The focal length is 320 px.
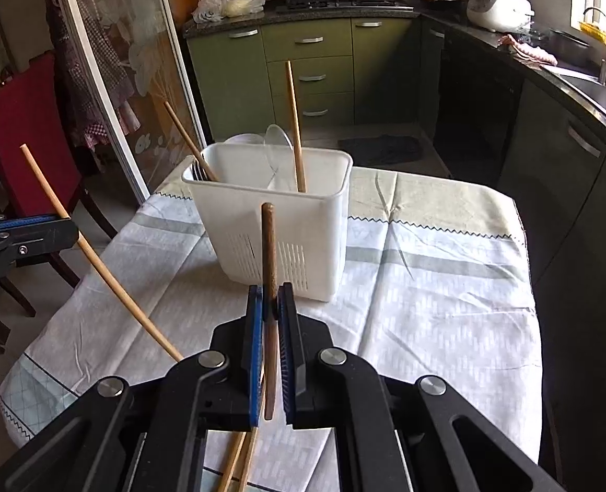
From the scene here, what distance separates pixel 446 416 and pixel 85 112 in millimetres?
1335

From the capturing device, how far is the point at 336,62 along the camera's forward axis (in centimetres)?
151.5

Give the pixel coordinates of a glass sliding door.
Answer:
(101,47)

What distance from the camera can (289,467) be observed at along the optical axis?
0.239m

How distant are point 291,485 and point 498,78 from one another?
1229mm

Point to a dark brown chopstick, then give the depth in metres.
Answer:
(269, 250), 0.133 metres

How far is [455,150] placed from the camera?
1371mm

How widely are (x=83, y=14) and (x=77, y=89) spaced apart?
0.373 m

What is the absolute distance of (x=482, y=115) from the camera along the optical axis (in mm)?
1051

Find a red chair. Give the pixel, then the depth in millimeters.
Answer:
(41, 109), 758 millimeters

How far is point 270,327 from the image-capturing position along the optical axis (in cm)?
12.1

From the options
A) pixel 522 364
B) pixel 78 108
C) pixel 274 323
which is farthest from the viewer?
pixel 78 108

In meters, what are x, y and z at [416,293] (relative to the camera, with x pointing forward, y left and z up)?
(0.351, -0.130, -0.055)

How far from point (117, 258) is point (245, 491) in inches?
14.13

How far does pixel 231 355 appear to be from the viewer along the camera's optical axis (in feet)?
0.289

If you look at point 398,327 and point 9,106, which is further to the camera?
point 9,106

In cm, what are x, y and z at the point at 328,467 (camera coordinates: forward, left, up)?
(23.7, -2.9, -19.7)

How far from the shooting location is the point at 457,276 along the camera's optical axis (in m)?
0.360

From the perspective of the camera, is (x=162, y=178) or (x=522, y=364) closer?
(x=522, y=364)

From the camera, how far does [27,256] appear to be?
124 millimetres
